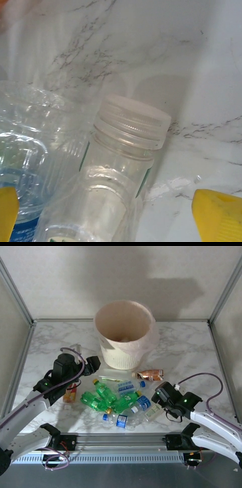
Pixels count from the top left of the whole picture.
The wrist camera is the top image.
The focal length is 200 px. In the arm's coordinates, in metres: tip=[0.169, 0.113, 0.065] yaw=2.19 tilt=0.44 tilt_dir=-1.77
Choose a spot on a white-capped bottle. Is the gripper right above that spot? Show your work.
White-capped bottle: at (130, 146)
Going straight down, the gripper lands at: (127, 166)
Offset right in the image ≈ 0.002 m
Offset up in the image ≈ 0.015 m
Image right, in the arm's axes = (cos(yaw), sin(yaw)) = (cos(2.19), sin(2.19)) = (-0.580, 0.814)
Image up, in the arm's axes = (-sin(yaw), cos(yaw)) = (-0.814, -0.580)
Move = offset right × image right + offset up × image up = 0.002 × (-0.580, 0.814) + 0.015 × (-0.814, -0.580) = (-0.013, -0.007) m
Goal = tip + move = (0.169, 0.113) + (-0.013, -0.007) = (0.156, 0.106) m
Distance to move = √((-0.013)² + (-0.007)²) = 0.015 m
Lined up (within 0.02 m)? 0.015 < 0.02, so yes
